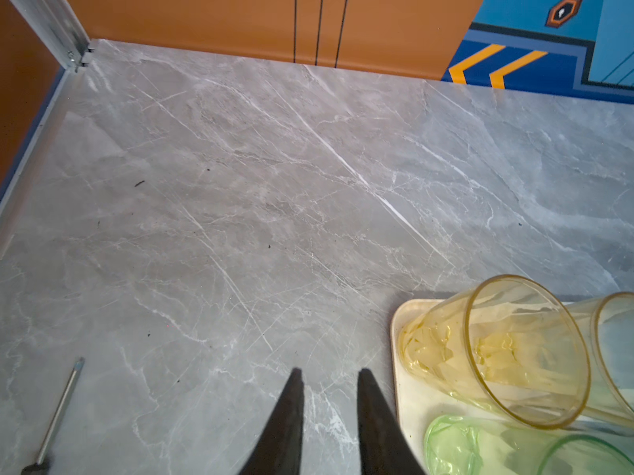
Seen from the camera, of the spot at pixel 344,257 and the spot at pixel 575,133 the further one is the spot at pixel 575,133.
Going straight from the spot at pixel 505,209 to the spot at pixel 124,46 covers 0.609 m.
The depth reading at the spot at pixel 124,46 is 0.412 m.
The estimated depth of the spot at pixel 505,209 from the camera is 0.372 m.
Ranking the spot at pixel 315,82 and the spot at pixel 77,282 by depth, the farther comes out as the spot at pixel 315,82.
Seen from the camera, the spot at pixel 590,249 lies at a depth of 0.361 m.
